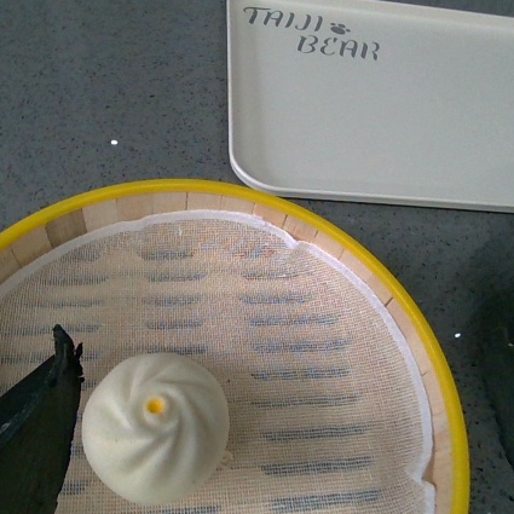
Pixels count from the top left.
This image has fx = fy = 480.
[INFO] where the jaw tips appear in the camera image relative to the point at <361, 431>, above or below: above
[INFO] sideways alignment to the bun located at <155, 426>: left 3.6 centimetres
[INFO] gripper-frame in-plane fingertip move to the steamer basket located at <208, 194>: left 2.0 centimetres, down 2.4 centimetres
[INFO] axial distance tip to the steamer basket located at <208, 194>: 14.9 centimetres
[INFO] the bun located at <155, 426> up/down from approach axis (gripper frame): down 6.9 centimetres
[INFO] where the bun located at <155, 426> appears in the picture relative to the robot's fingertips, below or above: below
